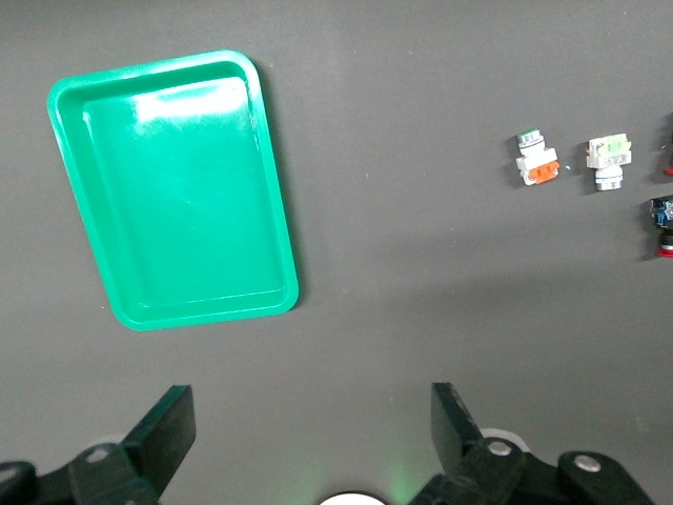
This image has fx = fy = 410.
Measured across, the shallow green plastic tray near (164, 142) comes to 26.0 cm.
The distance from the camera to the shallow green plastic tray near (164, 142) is 52.1 cm.
